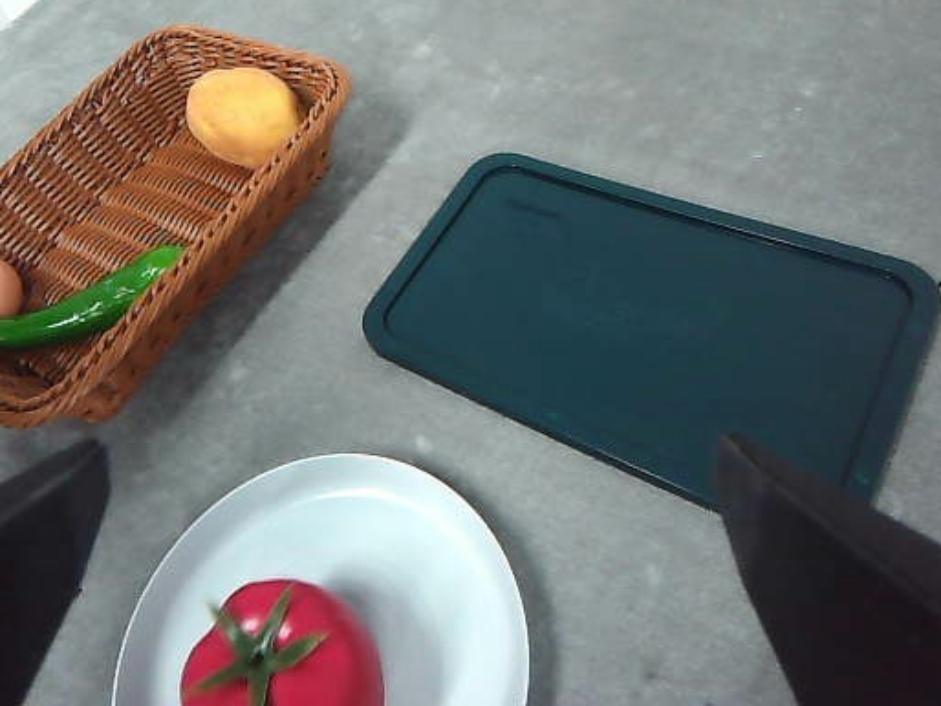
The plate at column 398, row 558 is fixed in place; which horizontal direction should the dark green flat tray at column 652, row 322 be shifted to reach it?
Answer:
left
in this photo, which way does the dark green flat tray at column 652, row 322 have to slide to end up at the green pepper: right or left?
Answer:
left
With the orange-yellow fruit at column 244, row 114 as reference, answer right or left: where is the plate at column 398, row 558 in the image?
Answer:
right
